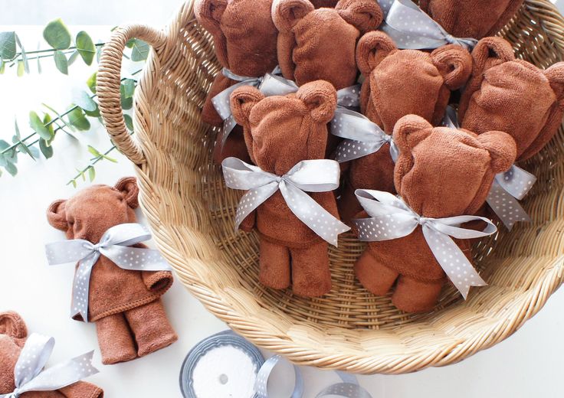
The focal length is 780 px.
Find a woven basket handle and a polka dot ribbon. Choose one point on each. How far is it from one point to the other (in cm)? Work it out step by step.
Woven basket handle: at (114, 83), depth ≈ 54.0 cm
Polka dot ribbon: at (433, 232), depth ≈ 57.0 cm
Gap across the image ≈ 24.9 cm
Depth gap = 57.0 − 54.0 = 3.0 cm
Total distance = √(gap across the image² + depth gap²) = √(24.9² + 3.0²) = 25.1 cm
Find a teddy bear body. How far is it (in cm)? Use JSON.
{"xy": [112, 282], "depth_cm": 64.4}
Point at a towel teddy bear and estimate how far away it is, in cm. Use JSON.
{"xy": [278, 156], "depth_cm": 57.4}
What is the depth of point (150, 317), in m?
0.64
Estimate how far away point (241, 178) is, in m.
0.59
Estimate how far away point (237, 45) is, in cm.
60.1
